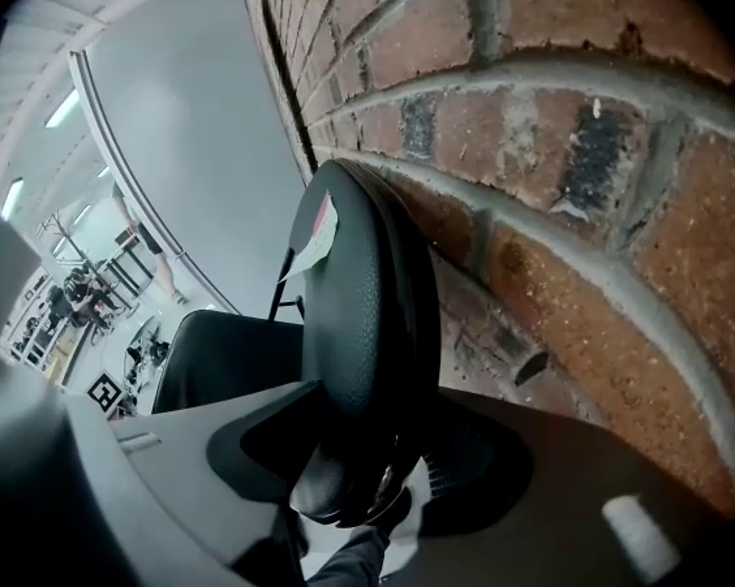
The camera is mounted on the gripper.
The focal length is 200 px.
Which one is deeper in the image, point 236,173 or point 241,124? point 236,173
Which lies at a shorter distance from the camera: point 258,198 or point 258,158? point 258,158
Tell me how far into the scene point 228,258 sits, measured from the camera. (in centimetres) 61
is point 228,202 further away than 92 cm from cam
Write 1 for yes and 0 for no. 0
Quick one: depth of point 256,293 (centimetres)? 75
